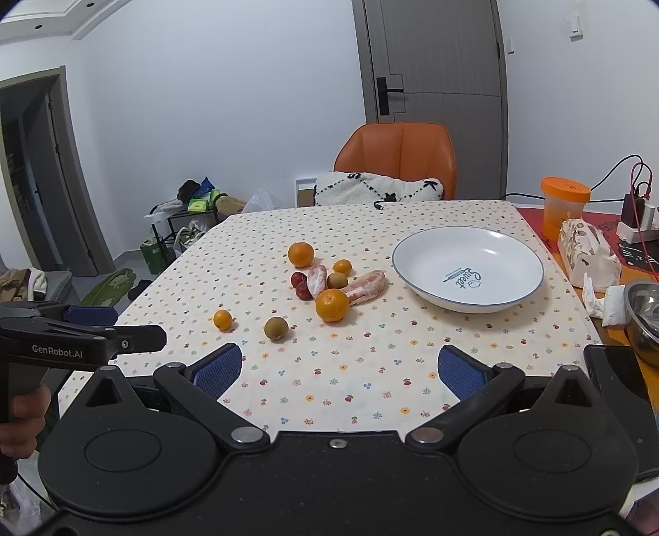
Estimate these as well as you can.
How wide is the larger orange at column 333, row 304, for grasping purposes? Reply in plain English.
A gripper closing on the larger orange at column 333, row 304 needs an opening of about 0.04 meters.
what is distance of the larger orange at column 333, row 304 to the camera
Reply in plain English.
From the lens, the larger orange at column 333, row 304 is about 0.35 meters away.
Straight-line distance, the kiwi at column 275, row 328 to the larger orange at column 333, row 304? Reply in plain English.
As the crow flies, the kiwi at column 275, row 328 to the larger orange at column 333, row 304 is 0.07 meters.
